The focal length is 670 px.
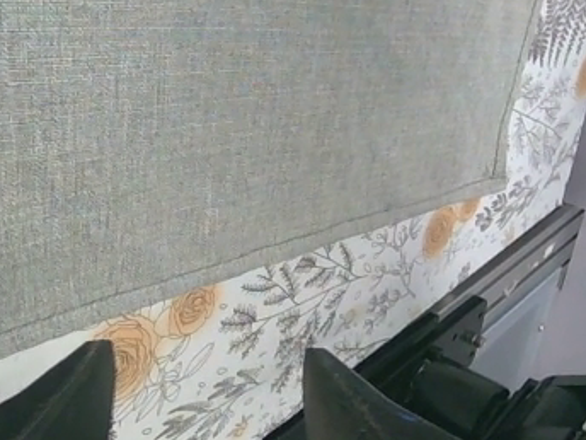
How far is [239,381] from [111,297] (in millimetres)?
108

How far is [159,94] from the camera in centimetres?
23.4

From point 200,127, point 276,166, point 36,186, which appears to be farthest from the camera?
point 276,166

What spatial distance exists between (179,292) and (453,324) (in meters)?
0.306

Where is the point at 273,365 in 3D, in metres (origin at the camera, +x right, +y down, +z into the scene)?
(-0.010, 0.077, 0.351)

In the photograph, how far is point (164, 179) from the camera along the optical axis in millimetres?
248

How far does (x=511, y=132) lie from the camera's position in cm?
49.1

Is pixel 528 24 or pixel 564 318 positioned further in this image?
pixel 564 318

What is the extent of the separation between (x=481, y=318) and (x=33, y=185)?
17.46 inches

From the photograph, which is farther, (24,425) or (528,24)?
(528,24)

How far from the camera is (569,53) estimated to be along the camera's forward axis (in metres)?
0.527

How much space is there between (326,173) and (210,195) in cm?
7.7

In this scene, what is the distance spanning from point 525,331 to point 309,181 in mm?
465

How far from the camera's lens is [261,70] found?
27.0 centimetres

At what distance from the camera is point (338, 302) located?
38.2cm

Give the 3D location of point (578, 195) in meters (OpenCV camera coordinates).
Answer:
(0.273, -0.022, 0.682)

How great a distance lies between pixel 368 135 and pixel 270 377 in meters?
0.135

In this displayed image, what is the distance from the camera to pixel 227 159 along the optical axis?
0.890 feet

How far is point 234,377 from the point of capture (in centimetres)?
32.6

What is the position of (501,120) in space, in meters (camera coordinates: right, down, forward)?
(0.137, -0.065, 0.470)

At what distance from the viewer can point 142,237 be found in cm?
24.7

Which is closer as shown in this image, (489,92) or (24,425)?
(24,425)

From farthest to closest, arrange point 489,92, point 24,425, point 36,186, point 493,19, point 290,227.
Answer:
point 489,92
point 493,19
point 290,227
point 36,186
point 24,425
